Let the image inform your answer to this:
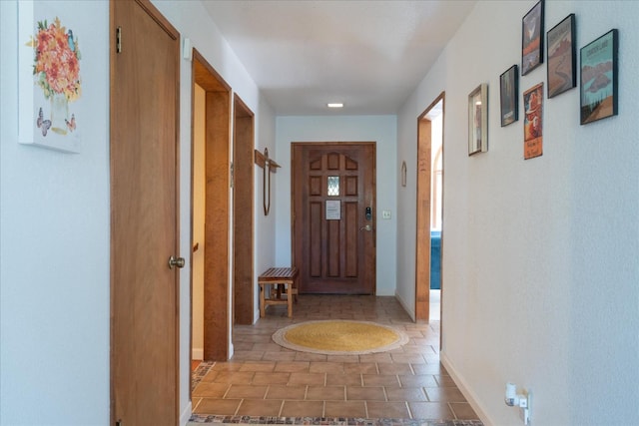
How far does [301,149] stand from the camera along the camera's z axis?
619 centimetres

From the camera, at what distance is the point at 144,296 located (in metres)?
1.93

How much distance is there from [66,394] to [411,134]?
4159 mm

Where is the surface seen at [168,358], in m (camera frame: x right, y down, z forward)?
(-0.72, 0.69, 2.21)

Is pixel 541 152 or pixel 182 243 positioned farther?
pixel 182 243

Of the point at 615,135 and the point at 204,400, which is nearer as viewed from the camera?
the point at 615,135

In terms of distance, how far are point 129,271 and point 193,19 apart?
1524mm

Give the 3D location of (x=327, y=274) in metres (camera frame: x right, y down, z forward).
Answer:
(0.11, 0.83, 6.23)

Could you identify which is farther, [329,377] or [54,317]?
[329,377]

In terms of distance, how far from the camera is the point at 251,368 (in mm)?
3281

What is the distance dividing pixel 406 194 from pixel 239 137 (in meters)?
1.98

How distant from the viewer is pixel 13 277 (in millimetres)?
1143

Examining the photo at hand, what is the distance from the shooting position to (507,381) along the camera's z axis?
215cm

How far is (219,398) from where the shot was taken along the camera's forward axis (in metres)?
2.76

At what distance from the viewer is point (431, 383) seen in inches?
119

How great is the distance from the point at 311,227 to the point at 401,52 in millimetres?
3107

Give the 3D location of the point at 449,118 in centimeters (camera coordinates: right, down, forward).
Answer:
(93, -68, 332)

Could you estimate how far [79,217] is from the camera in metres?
1.44

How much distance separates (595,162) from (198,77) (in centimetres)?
243

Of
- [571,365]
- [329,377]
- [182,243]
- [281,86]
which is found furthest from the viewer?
[281,86]

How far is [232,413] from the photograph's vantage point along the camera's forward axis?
2.56 m

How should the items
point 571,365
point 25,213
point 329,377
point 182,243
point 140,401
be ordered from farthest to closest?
point 329,377 > point 182,243 > point 140,401 > point 571,365 > point 25,213

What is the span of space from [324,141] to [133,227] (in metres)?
4.50
